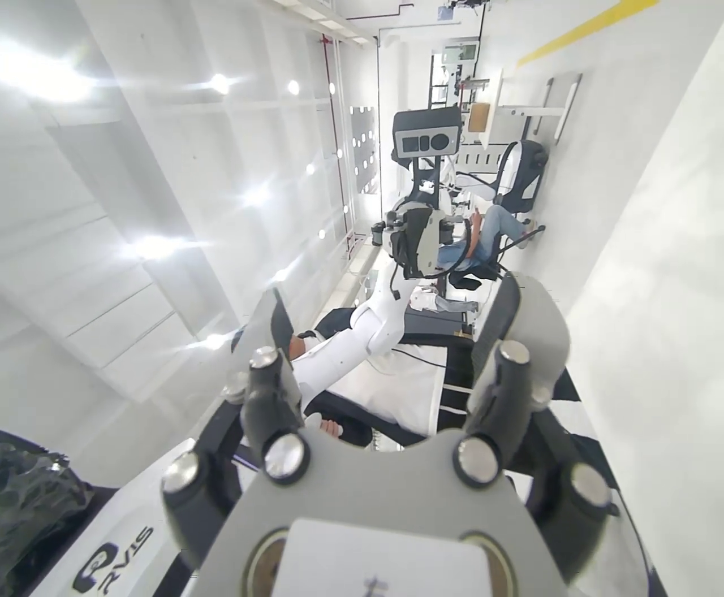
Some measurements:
The depth of the spot at pixel (387, 37) exceeds that of the spot at pixel (205, 133) by 2.11 m.
In this photo, of the spot at pixel (141, 257) and the spot at pixel (320, 51), the one closer to the camera is the spot at pixel (141, 257).
The spot at pixel (552, 79) has a depth from the camera of 2.39 m.
Relative to the camera, the spot at pixel (335, 213) sits at a depth of 6.57 m.
